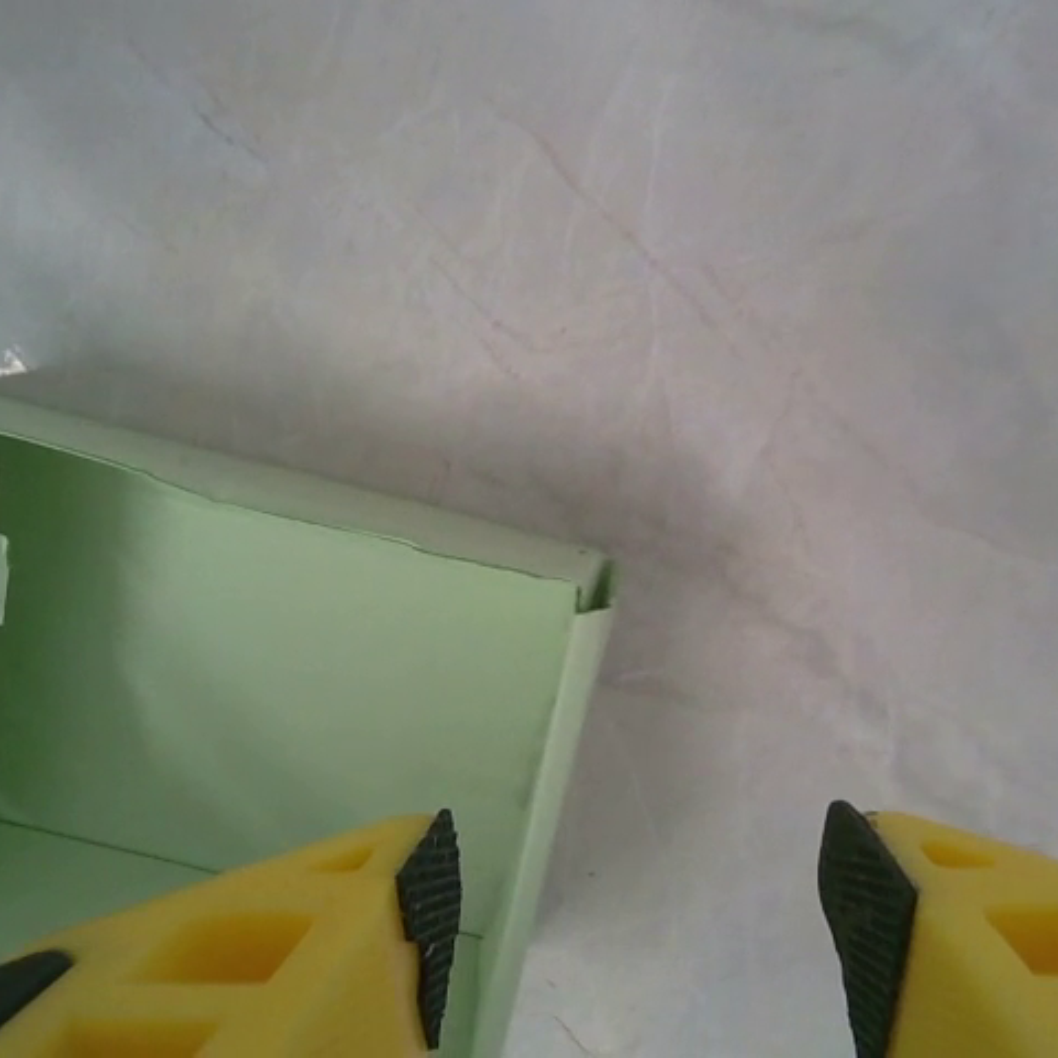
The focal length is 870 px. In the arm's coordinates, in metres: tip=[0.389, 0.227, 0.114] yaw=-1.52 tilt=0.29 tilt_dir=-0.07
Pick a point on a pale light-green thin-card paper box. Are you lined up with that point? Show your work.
Pale light-green thin-card paper box: at (241, 662)
Going straight down, the gripper lands at: (626, 613)
Gap right in the image ≈ -0.087 m
Gap up in the image ≈ -0.011 m
Image right, in the arm's axes = (cos(yaw), sin(yaw)) = (cos(-1.52), sin(-1.52)) = (0.051, -0.999)
Image up, in the arm's axes = (-sin(yaw), cos(yaw)) = (0.999, 0.051)
Move = gap right × image right + gap up × image up = -0.087 × (0.051, -0.999) + (-0.011) × (0.999, 0.051) = (-0.015, 0.086) m
Goal = tip + move = (0.389, 0.227) + (-0.015, 0.086) = (0.374, 0.313) m
Length of the move = √((-0.015)² + 0.086²) = 0.087 m
Lined up (within 0.02 m)? 0.087 ≥ 0.02, so no
